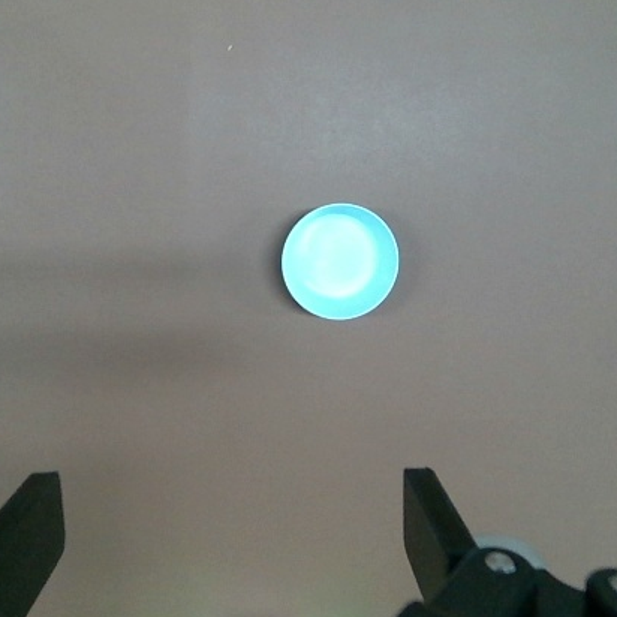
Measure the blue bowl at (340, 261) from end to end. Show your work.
True size ≈ 12.4 cm
Edge pixels: (280, 262), (399, 262)
Apparent size = 399 - 280 = 119 px
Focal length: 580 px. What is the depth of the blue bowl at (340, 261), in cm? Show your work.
Distance = focal length × true size / apparent size = 580 × 12.4 / 119 = 60.4 cm
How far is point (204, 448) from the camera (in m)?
0.67
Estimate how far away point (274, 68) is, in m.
0.60
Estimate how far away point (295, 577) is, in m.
0.69
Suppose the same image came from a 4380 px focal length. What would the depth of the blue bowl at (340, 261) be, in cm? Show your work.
Distance = focal length × true size / apparent size = 4380 × 12.4 / 119 = 456.4 cm
